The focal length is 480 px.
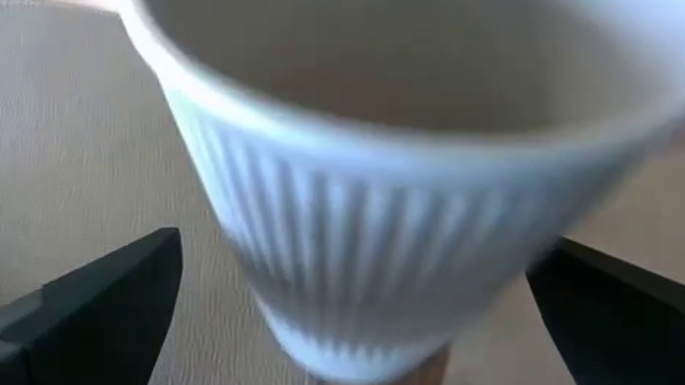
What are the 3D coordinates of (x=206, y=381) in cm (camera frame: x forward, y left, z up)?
(15.3, 4.4, -6.1)

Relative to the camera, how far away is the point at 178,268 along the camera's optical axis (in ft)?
0.35

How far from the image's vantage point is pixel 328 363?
0.426 feet

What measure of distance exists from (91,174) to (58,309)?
15.7 cm

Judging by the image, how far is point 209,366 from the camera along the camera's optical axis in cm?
15.6

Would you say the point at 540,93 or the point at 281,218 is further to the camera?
the point at 540,93

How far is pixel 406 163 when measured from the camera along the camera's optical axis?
0.170ft

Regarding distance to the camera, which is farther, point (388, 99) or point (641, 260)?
point (641, 260)

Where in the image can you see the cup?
(435, 125)

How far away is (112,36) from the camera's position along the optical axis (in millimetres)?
261

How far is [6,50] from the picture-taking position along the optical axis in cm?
25.3

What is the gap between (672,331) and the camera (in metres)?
0.07

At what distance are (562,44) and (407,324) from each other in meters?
0.07

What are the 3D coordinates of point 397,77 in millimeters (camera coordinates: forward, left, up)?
(130, -15, 32)

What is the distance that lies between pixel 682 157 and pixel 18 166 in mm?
292

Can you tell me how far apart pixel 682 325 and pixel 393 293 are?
4.2cm

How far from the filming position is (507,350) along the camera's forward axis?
15.5 cm
